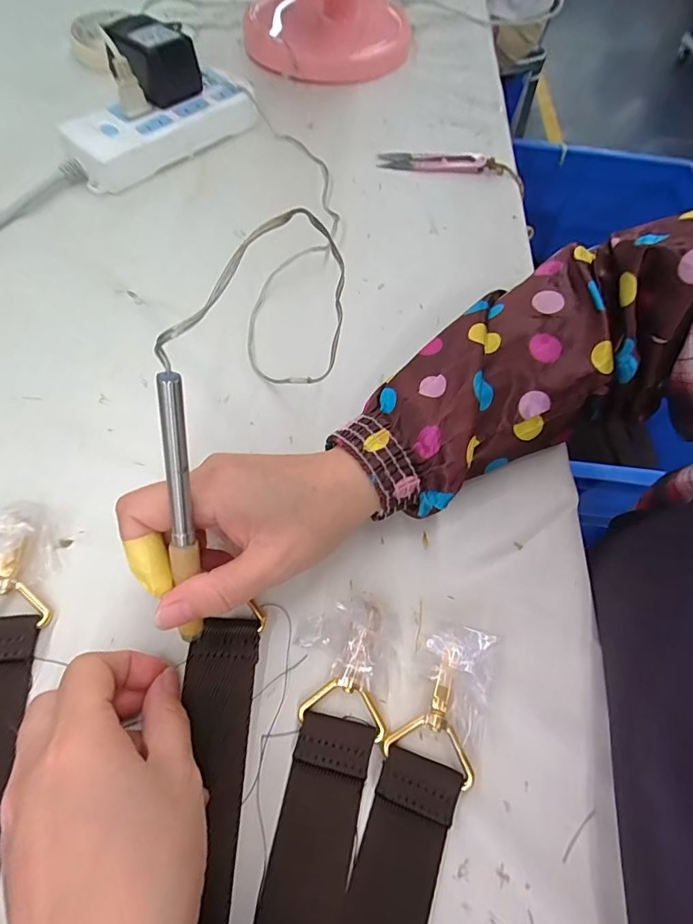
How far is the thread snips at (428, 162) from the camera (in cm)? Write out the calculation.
Endpoints: (377, 162), (495, 163)
Physical span: about 11.4 cm
Span in the image = sqrt((495 - 377)^2 + (163 - 162)^2) = 118 px
Focal length: about 460 px
Depth = focal length * physical span / span in the image = 460 * 11.4 / 118 = 44.4 cm
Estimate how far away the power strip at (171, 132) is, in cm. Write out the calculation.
Endpoints: (73, 159), (251, 94)
Physical span: about 17.8 cm
Span in the image = sqrt((251 - 73)^2 + (159 - 94)^2) = 189 px
Depth = focal length * physical span / span in the image = 460 * 17.8 / 189 = 43.3 cm
